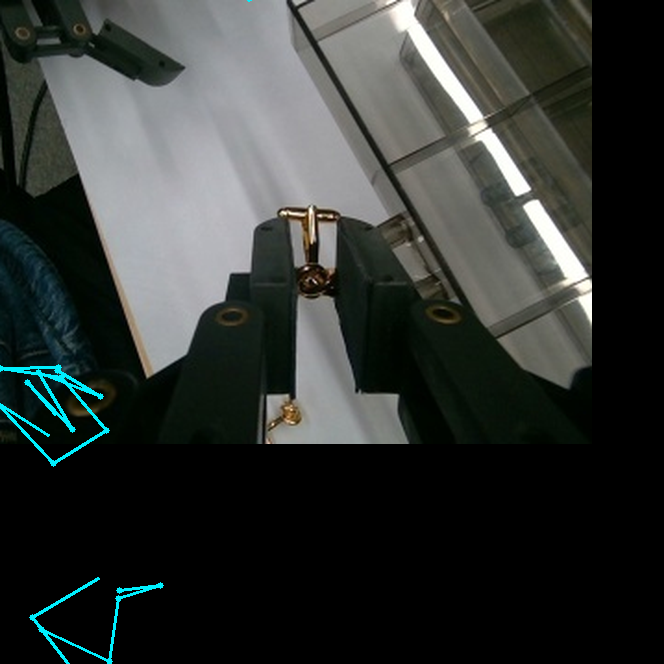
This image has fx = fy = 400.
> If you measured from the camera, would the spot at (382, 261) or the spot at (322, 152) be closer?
the spot at (382, 261)
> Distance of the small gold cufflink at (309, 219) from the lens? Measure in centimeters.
9 centimeters
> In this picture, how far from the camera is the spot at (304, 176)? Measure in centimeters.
24 centimeters
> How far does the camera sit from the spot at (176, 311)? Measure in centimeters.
23 centimeters
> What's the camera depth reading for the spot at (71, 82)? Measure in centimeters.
26 centimeters
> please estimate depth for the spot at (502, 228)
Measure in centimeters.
23 centimeters
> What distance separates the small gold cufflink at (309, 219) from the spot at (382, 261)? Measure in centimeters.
2 centimeters
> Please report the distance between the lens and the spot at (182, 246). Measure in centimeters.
23 centimeters
